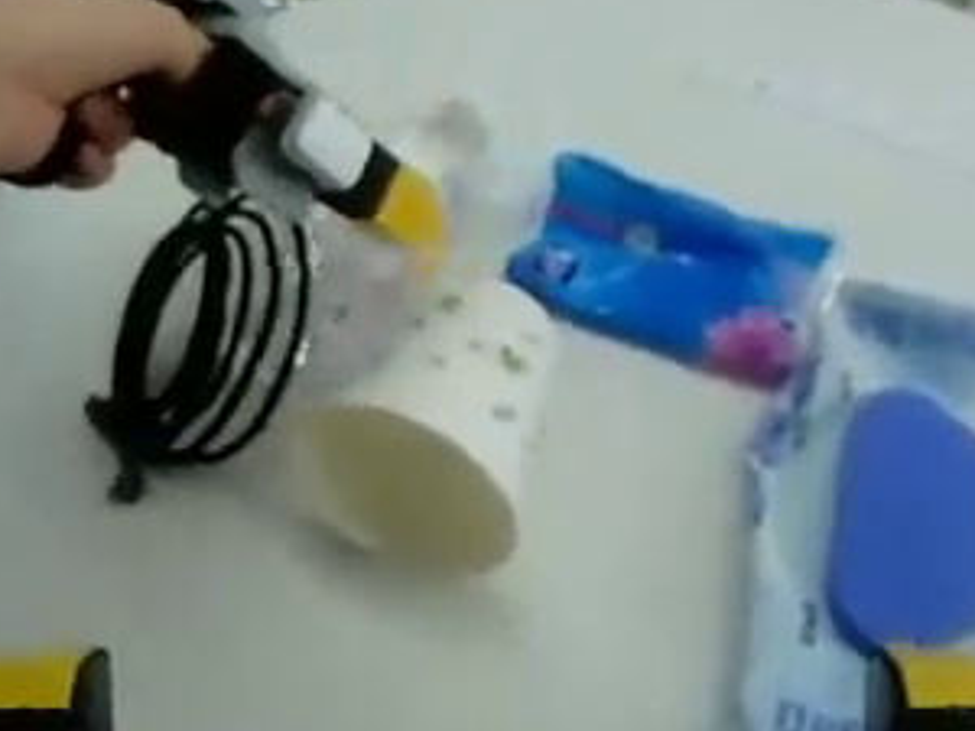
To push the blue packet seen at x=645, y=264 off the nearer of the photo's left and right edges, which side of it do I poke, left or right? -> left
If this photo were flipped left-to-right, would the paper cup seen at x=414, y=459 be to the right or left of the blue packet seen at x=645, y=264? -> right
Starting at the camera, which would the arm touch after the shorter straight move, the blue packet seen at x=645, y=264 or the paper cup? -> the paper cup
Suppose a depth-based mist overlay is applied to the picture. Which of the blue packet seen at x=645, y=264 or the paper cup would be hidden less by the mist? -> the paper cup
